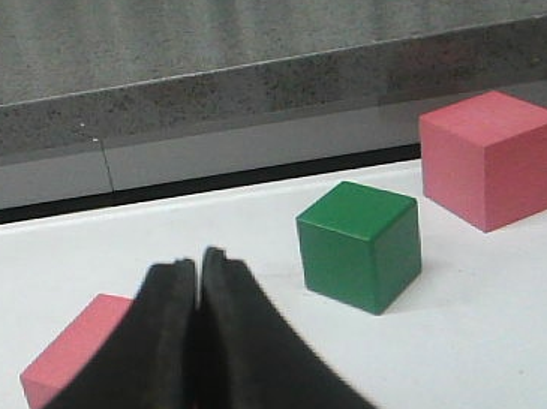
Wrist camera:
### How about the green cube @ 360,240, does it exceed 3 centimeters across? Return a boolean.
true

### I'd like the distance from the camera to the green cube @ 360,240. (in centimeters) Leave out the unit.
38.6

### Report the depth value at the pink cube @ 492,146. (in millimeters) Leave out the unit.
431

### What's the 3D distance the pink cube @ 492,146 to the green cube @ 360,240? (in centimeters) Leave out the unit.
11.0

